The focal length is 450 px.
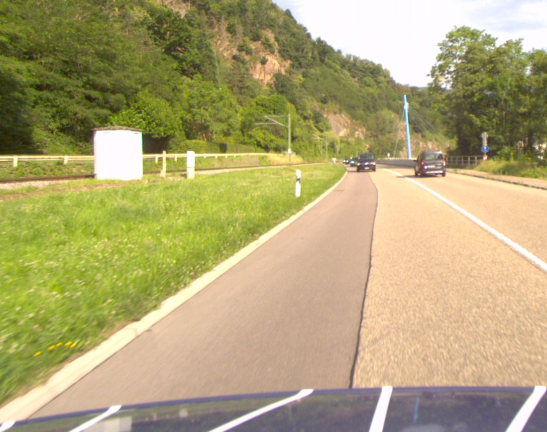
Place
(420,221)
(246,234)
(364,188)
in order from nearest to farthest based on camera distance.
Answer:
(246,234), (420,221), (364,188)

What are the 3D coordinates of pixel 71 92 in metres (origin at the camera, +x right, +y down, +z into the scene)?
(-16.71, -11.07, 44.46)

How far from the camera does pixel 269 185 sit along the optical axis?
851 inches

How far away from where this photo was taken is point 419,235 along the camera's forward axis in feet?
29.7

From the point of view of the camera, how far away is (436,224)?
10329mm

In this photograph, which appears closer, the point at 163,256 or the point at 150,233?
the point at 163,256

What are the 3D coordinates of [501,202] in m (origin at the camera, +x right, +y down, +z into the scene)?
(7.32, -0.33, 13.24)

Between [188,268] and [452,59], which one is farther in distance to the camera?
[452,59]

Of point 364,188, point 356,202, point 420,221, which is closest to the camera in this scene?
point 420,221

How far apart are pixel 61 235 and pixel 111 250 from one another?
1564 mm

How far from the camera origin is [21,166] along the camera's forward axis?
2962cm

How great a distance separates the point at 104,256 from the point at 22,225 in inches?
131

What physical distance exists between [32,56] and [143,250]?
42843 mm

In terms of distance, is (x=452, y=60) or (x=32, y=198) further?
(x=452, y=60)

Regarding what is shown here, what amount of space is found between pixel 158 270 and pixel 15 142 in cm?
3654

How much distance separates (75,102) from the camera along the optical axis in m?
41.9

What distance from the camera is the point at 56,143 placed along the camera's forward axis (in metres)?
41.8

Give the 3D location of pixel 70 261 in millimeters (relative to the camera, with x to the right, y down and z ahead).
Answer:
(-2737, 594, 7640)

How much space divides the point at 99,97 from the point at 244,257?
124 ft

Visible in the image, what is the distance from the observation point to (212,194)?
17437 mm

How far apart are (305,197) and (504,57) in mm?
35309

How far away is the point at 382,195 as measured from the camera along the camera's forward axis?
18202mm

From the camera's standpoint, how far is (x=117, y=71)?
43.6m
